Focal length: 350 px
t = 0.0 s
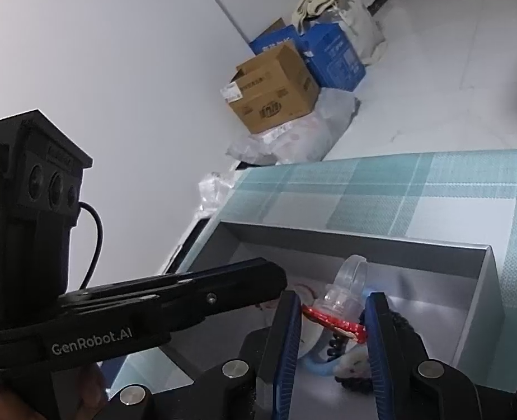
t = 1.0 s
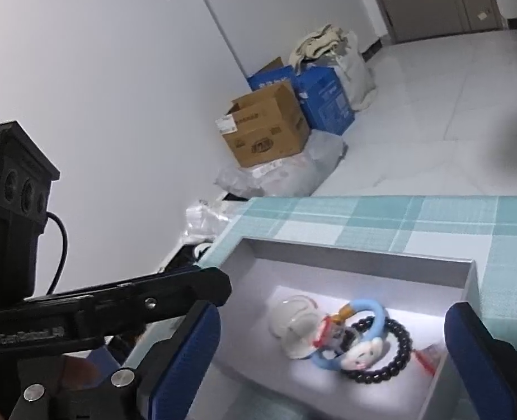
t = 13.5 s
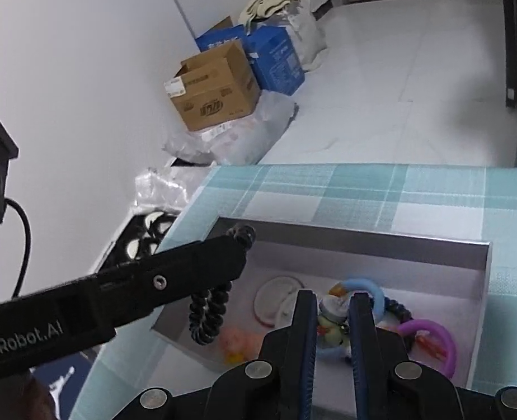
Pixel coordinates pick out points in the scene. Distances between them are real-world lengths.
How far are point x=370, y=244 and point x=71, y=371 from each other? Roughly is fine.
871 millimetres.
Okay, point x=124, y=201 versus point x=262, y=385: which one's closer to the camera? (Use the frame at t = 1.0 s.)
Point x=262, y=385.
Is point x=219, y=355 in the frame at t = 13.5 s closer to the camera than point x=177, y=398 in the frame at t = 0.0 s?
Nope.
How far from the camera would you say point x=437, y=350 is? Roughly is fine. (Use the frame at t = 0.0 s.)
147 millimetres.
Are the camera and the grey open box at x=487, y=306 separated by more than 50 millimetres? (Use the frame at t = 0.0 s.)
Yep.
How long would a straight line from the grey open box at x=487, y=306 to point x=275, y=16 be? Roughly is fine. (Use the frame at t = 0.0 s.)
1570 millimetres.
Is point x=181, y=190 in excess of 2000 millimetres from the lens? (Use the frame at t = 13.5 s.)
Nope.
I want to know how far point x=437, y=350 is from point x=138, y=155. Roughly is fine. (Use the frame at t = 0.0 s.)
1073 millimetres.
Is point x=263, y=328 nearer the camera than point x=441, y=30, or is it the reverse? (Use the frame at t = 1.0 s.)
Point x=263, y=328.
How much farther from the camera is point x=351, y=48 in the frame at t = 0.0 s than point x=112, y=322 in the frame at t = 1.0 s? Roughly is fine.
1158 millimetres.
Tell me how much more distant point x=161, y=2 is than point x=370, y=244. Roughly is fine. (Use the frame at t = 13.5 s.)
915 millimetres.
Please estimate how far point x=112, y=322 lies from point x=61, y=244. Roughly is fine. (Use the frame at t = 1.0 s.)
985 millimetres.
